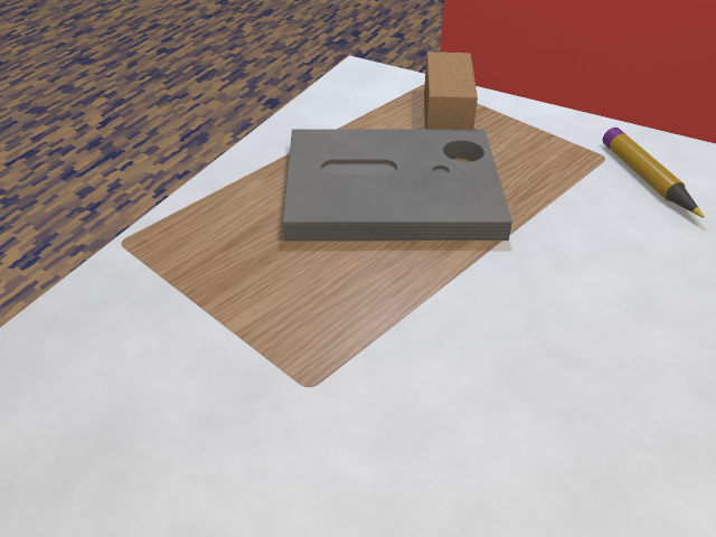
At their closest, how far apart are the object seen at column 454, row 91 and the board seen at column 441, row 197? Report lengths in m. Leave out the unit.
0.008
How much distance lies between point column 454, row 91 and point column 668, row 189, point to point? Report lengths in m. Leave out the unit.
0.194
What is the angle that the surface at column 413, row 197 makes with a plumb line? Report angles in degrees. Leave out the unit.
90
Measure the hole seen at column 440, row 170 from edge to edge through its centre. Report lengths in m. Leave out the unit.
0.014
